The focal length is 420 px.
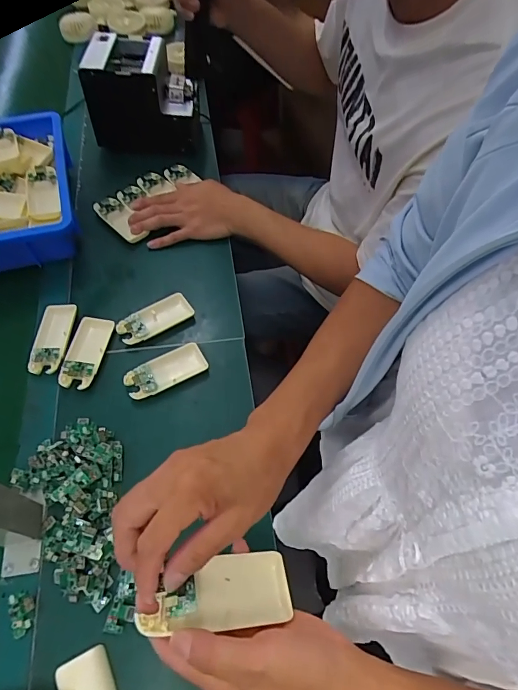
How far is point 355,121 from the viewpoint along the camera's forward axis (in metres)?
0.612

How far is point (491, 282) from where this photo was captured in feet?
0.560

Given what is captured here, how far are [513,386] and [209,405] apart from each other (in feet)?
1.403

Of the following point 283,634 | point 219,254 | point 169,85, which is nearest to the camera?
point 283,634

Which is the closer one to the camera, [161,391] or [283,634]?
[283,634]

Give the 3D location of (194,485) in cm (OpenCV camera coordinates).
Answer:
(-3.9, 8.5, 25.1)

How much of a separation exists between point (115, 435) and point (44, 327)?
0.190m

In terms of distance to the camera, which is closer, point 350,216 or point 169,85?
point 350,216

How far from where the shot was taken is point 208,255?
69.6 centimetres

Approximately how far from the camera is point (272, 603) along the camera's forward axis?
30.2cm

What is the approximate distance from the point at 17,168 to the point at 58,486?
1.618ft

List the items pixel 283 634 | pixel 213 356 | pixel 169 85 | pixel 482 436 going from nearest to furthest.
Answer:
pixel 482 436 → pixel 283 634 → pixel 213 356 → pixel 169 85

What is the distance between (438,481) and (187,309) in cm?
47.9

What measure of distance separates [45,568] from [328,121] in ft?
3.493

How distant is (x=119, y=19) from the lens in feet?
3.836

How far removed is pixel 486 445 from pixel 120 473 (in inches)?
17.05

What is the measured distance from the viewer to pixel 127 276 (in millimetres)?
651

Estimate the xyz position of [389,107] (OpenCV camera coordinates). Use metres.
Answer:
(0.161, -0.293, 0.516)

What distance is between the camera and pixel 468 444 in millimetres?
167

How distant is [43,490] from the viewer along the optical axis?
0.470 m

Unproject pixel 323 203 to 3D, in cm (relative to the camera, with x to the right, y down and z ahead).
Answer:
(12.8, -28.2, 83.2)

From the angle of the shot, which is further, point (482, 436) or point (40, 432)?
point (40, 432)

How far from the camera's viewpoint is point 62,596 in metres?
0.431
